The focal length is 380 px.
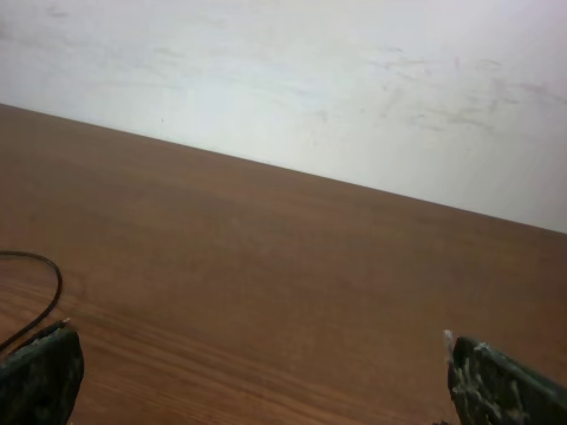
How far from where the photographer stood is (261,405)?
0.264 m

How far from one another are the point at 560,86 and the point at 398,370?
0.456 metres

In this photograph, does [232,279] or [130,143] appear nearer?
[232,279]

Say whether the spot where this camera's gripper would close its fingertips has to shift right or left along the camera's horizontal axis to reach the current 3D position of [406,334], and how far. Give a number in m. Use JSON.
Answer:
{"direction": "right", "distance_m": 0.114}

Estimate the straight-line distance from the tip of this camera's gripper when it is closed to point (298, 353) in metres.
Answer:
0.229

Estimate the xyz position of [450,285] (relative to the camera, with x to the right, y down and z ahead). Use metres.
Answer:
(0.182, 0.079, 0.425)

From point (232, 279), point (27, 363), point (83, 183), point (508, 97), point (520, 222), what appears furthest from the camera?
point (520, 222)

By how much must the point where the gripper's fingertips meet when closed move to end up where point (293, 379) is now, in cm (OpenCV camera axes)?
(1.1, 9.0, 19.2)

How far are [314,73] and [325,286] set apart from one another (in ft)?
1.101

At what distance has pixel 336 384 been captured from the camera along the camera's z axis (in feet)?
0.951

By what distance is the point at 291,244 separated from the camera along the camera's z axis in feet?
1.456

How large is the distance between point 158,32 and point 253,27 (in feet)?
0.501

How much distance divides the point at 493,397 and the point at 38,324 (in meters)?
0.320

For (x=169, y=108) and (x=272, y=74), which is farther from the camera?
(x=169, y=108)

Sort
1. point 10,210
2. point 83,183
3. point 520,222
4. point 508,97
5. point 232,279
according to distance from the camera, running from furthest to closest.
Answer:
point 520,222
point 508,97
point 83,183
point 10,210
point 232,279

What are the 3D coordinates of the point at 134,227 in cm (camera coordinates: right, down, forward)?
(-16.8, 1.7, 42.4)

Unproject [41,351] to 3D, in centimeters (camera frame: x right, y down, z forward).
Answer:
(-5.0, 2.9, 7.7)

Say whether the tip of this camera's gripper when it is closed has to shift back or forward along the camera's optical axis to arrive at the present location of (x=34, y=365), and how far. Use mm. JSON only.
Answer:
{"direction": "back", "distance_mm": 21}

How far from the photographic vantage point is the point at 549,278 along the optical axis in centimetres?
47.2

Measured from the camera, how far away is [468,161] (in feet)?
1.925

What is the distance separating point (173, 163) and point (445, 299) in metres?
0.419

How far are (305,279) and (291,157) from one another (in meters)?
0.292

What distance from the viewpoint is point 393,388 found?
0.966ft

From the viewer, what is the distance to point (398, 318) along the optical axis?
14.35 inches

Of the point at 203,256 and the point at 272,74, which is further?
the point at 272,74

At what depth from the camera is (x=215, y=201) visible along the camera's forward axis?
506mm

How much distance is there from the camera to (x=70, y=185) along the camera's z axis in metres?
0.478
